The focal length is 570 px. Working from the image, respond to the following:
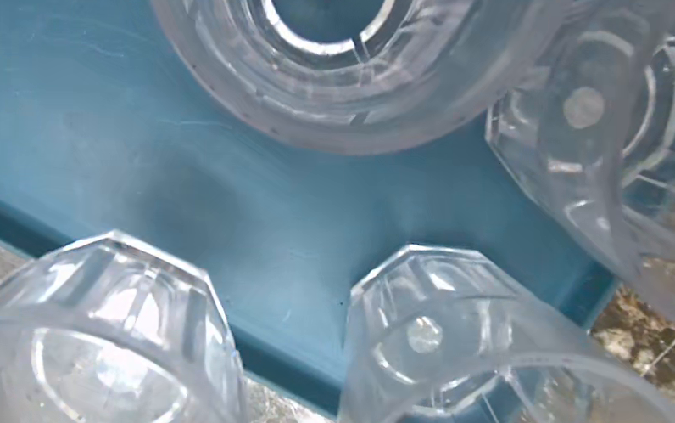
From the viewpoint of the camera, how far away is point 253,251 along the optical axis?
0.21 m

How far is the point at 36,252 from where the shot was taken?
0.643ft

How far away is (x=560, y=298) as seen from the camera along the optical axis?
0.22 metres

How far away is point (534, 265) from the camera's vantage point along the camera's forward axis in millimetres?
221

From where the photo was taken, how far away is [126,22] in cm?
18.7

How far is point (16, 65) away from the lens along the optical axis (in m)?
0.19

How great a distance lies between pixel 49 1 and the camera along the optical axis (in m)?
0.18

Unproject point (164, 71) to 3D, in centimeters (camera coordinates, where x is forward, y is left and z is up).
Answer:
(19.2, 6.1, 4.5)

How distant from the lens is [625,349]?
238 millimetres

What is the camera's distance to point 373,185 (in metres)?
0.21

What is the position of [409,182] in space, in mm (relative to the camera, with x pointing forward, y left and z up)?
(209, -24, 10)
